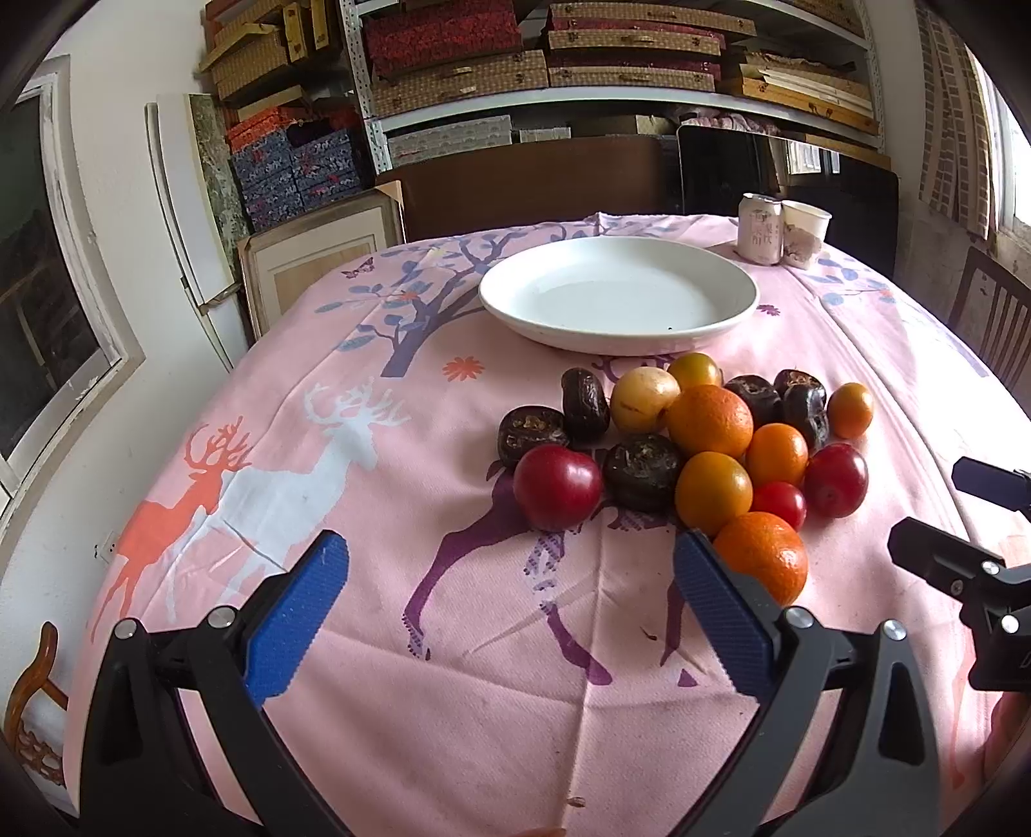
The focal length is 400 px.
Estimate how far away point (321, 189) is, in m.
1.110
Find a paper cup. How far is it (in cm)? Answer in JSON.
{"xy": [807, 222], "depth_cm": 34.7}
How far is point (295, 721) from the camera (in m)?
0.119
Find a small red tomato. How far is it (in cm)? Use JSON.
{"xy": [556, 483], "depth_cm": 16.9}
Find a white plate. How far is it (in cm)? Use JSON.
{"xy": [620, 295], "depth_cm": 36.5}
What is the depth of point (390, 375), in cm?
31.6
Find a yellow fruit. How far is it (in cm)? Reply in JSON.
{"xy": [714, 487], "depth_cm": 15.5}
